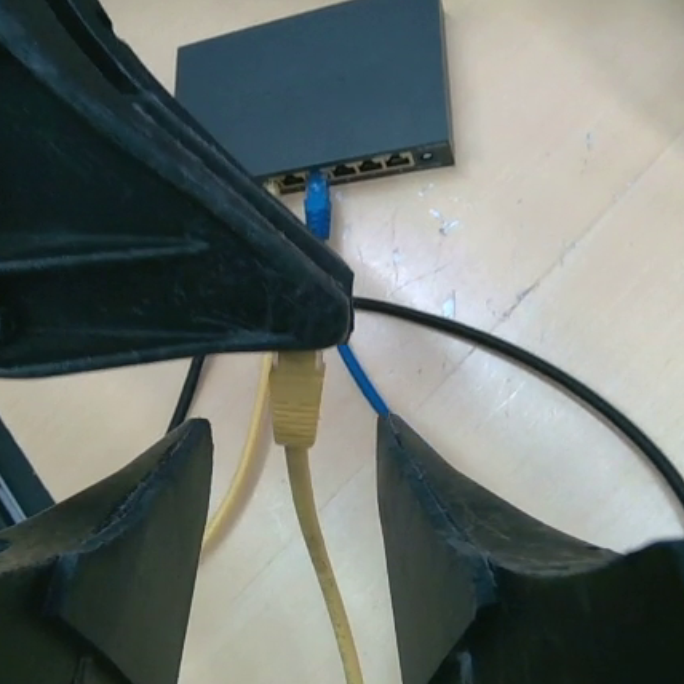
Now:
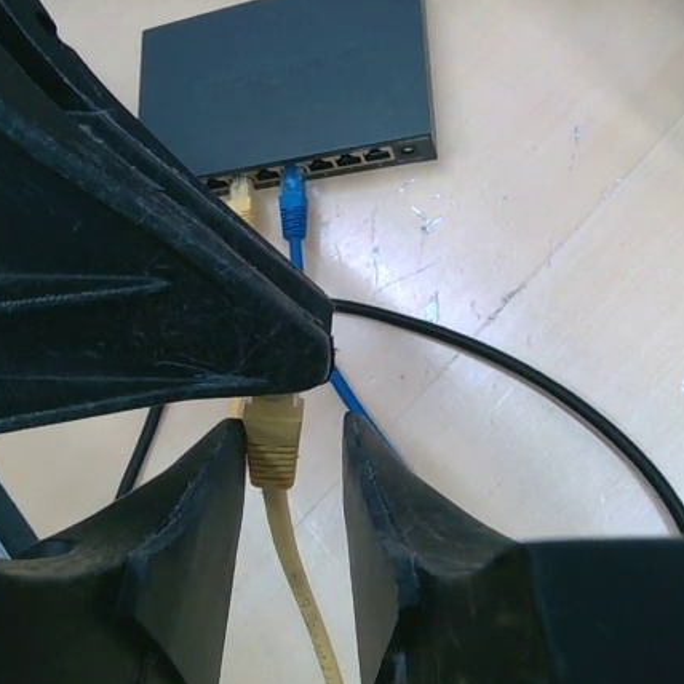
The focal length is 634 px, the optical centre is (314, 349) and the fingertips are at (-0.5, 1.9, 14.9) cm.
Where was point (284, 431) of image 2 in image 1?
[306, 390]
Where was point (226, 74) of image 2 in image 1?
[255, 86]
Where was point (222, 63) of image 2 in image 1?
[252, 76]
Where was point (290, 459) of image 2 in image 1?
[311, 418]
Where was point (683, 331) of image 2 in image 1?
out of view
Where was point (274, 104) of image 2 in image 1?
[300, 114]
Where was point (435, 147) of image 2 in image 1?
[453, 154]
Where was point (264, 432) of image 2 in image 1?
[287, 390]
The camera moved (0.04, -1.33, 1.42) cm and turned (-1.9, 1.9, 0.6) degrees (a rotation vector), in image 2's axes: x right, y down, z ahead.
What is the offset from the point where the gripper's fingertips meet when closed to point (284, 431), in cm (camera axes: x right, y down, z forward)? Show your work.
Same point in image 1: (306, 390)
Lens distortion: small
Corrected for the turn = (306, 390) rotated by (1.9, -1.9, -0.6) degrees = (285, 369)
Parallax in y = 369 − 431 = -62 px
Pixels from centre = 369 − 349 = 20 px
Depth = (focal length × move down − pixels from centre × move ahead) / parallax = (634 × (-1.33) − 20 × 1.42) / (-62) = (-843.22 − 28.4) / (-62) = -871.62 / (-62) = 14.1 cm
Right of the camera = (x − centre x) × depth / focal length = (284 − 314) × 14.1 / 634 = -0.7 cm
Down from the camera = (y − centre y) × depth / focal length = (431 − 349) × 14.1 / 634 = 1.8 cm
From the fingertips = (right, down, depth) − fingertips = (-0.7, 1.8, 14.1) − (-0.5, 1.9, 14.9) = (-0.2, -0.1, -0.8) cm
Between the fingers? yes
